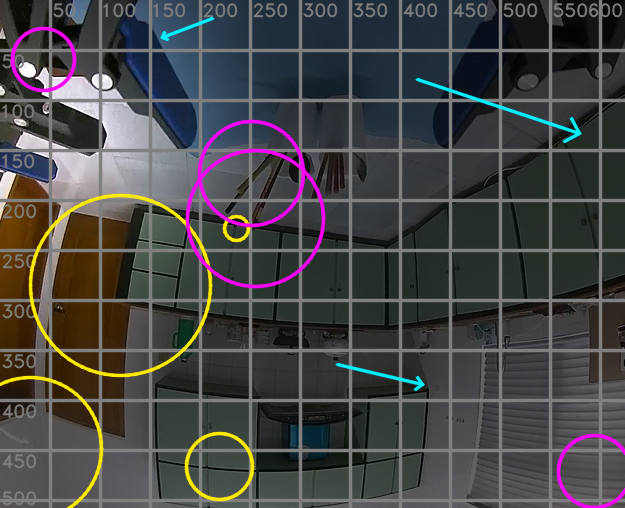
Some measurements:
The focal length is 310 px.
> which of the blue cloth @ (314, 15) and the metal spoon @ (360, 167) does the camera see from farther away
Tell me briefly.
The metal spoon.
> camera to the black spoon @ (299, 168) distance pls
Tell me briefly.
Estimated at 0.476 m.
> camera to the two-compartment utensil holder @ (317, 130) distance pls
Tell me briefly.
Roughly 0.444 m from the viewpoint.
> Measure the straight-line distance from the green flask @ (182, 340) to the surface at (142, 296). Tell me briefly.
About 0.428 m, straight-line.
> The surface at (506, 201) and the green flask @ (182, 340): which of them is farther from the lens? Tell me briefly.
The green flask @ (182, 340) is the more distant one.
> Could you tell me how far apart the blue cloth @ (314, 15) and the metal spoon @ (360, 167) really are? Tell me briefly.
About 0.238 m apart.
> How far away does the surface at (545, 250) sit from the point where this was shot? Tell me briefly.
Estimated at 1.126 m.
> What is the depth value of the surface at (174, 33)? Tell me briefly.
0.321 m from the camera.
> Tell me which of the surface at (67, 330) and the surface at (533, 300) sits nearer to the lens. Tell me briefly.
The surface at (533, 300), I think.
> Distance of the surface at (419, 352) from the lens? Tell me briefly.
2.682 m or so.
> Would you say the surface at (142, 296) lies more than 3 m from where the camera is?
No
